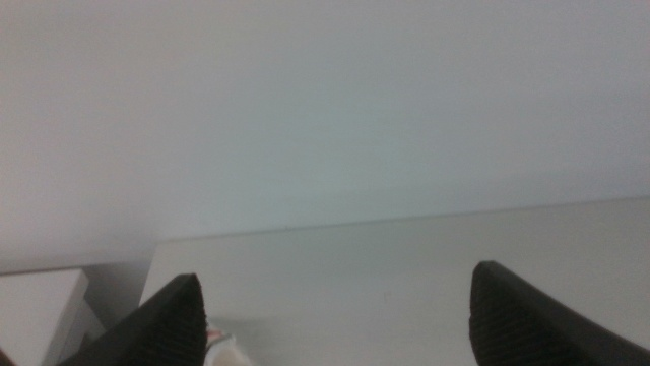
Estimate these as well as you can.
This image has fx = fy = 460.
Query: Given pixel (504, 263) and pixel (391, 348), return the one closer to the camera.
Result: Pixel (391, 348).
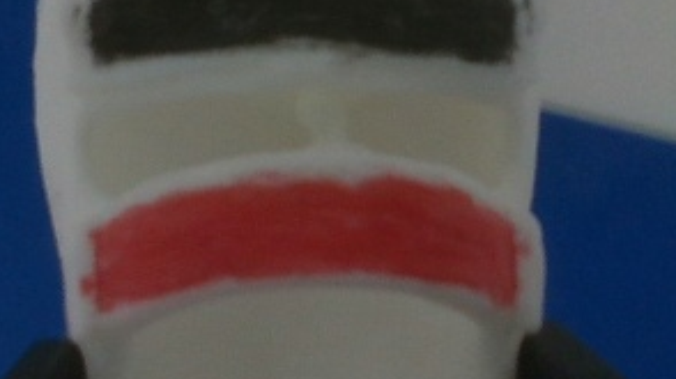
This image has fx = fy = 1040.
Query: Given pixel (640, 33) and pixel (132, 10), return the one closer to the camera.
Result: Pixel (132, 10).
